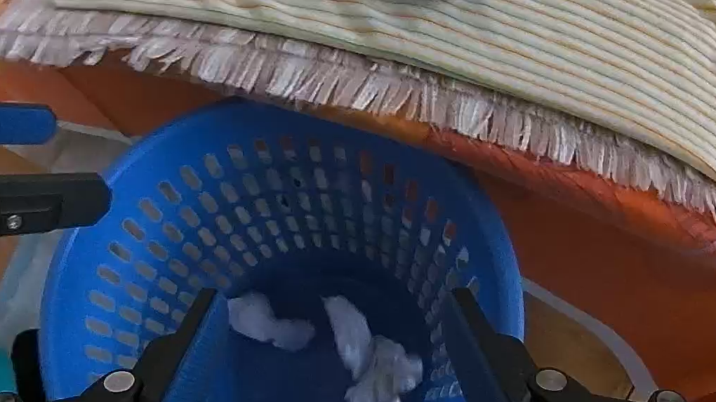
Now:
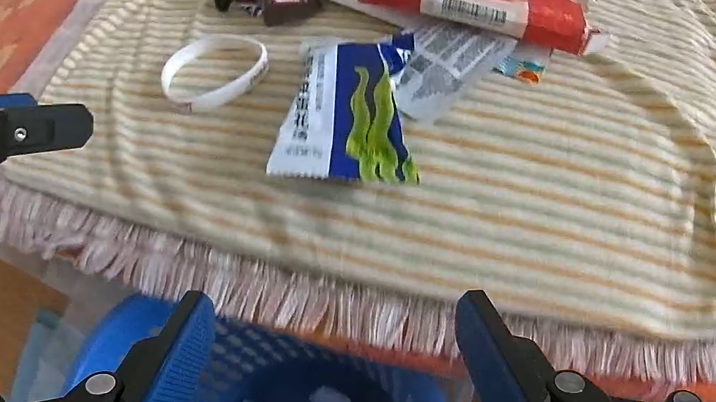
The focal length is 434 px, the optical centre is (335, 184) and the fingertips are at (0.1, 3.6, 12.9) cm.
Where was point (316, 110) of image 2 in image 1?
out of view
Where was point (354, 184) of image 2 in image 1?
out of view
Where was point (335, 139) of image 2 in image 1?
out of view
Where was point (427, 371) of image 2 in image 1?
[510, 171]
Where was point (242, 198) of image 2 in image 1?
[325, 1]
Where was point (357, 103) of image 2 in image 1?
out of view
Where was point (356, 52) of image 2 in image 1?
out of view
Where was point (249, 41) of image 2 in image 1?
out of view
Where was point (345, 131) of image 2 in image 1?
out of view
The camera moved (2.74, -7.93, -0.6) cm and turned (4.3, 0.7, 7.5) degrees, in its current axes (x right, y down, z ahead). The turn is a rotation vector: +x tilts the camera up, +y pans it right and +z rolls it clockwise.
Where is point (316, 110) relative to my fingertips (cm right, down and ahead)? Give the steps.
Match in image 1: out of view, so can't triangulate
Estimated depth: about 20.7 cm
Right of the camera = (x - centre x) * depth / focal length = (316 - 335) * 20.7 / 434 = -0.9 cm
Down from the camera = (y - centre y) * depth / focal length = (110 - 184) * 20.7 / 434 = -3.5 cm
From the fingertips = (right, down, depth) - fingertips = (-0.9, -3.5, 20.7) - (0.1, 3.6, 12.9) = (-1.0, -7.1, 7.8) cm
If I closed now, would that point be between the fingertips? no
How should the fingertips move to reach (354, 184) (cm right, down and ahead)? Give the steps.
Match in image 1: out of view, so can't triangulate
Estimated depth: about 20.2 cm
Right of the camera = (x - centre x) * depth / focal length = (354 - 335) * 20.2 / 434 = 0.9 cm
Down from the camera = (y - centre y) * depth / focal length = (184 - 184) * 20.2 / 434 = 0.0 cm
From the fingertips = (right, down, depth) - fingertips = (0.9, 0.0, 20.2) - (0.1, 3.6, 12.9) = (0.8, -3.6, 7.3) cm
If I closed now, would that point be between the fingertips? no
